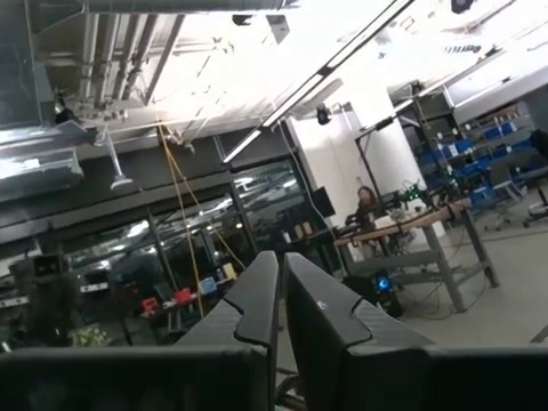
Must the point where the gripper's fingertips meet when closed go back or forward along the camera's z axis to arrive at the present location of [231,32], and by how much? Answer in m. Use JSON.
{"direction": "forward", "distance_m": 3.421}

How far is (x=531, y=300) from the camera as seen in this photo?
3.115 metres

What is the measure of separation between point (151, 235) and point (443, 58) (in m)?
4.670

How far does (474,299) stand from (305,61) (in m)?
3.044

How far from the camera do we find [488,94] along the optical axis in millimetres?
5188

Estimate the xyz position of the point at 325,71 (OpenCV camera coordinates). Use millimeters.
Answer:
(595, -1554, 4338)

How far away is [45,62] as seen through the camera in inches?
116.35

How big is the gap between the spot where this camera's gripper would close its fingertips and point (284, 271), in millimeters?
14

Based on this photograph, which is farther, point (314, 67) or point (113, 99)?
point (314, 67)

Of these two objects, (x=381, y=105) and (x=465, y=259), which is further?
(x=381, y=105)

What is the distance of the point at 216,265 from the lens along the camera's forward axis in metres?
5.096

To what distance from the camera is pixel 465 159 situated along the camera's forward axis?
528.8 centimetres

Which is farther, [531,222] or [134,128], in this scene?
[531,222]

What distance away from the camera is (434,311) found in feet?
11.462

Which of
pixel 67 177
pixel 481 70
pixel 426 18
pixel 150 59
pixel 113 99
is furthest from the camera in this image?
pixel 481 70

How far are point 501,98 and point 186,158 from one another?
438.4cm

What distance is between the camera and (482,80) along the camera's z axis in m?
5.200

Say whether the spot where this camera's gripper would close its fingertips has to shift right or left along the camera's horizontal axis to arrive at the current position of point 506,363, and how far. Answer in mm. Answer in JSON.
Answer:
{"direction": "right", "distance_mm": 18}

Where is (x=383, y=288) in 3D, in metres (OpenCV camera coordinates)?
(1.097, 0.837, 3.825)

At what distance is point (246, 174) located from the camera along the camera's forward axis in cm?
546.4

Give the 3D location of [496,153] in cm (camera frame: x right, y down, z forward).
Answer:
(301.8, -70.9, 519.7)

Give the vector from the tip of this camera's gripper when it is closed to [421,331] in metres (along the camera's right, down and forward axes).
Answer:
(1.224, 1.034, 3.051)

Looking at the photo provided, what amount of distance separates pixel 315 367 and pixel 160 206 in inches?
204.09

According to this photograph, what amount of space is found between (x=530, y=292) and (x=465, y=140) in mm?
2650

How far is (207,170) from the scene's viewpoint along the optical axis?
5311 millimetres

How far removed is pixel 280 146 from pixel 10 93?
3.616m

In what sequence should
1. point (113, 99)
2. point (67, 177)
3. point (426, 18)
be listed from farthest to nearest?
point (426, 18), point (67, 177), point (113, 99)
